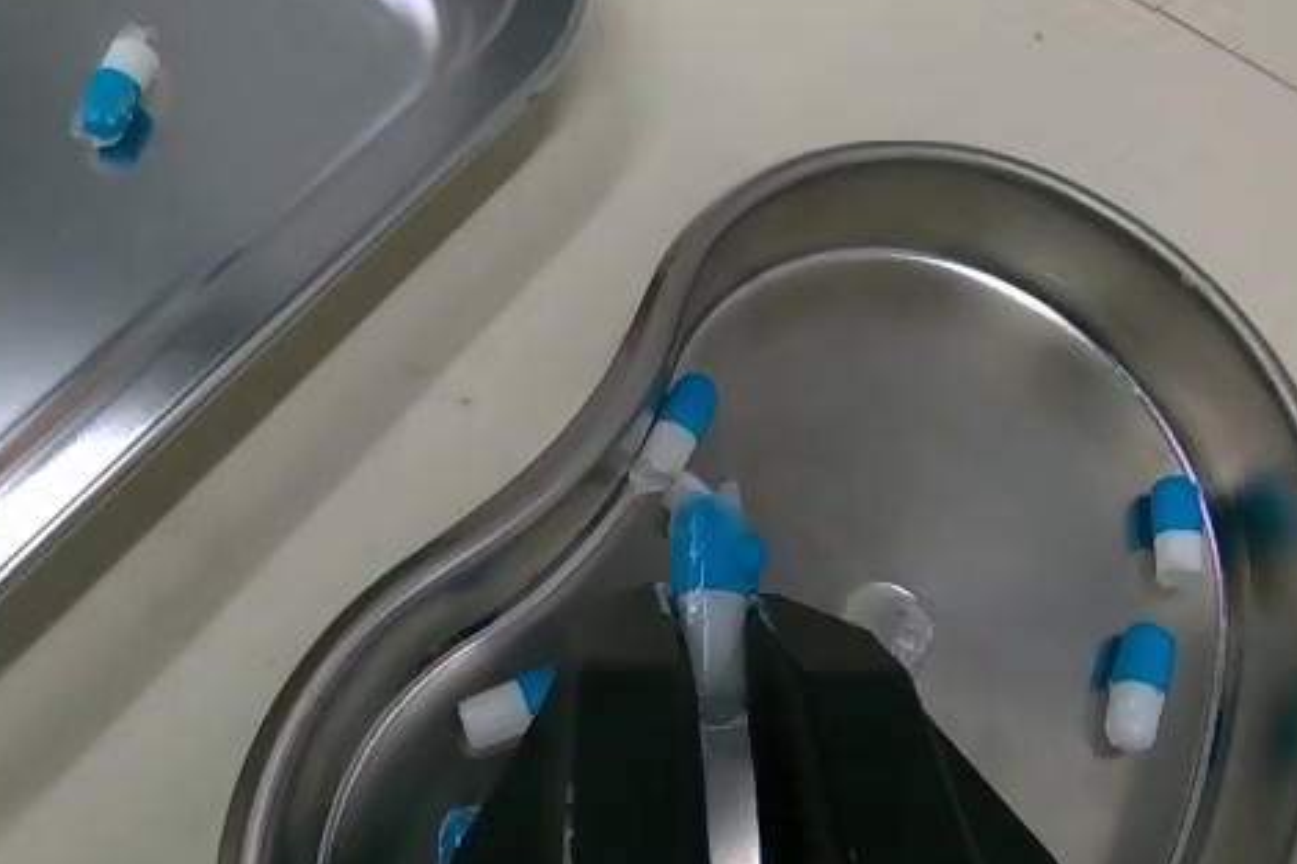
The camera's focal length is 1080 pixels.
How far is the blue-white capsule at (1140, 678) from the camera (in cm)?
16.6
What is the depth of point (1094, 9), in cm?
23.8
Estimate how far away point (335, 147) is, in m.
0.19
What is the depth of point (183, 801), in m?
0.15
